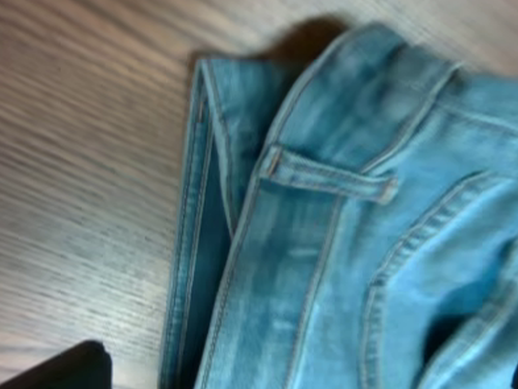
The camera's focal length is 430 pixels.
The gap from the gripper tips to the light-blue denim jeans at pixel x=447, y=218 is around 5.1 in.
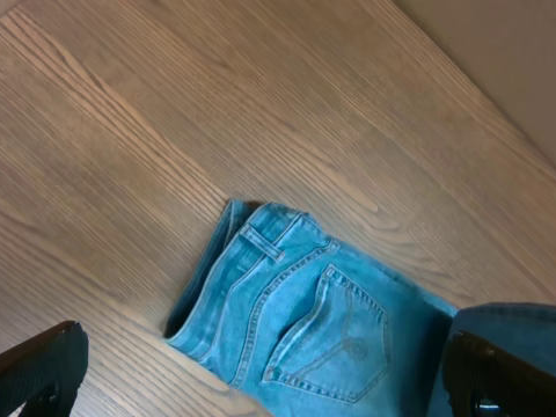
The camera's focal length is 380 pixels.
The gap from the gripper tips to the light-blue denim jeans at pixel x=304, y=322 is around 13.7 in.
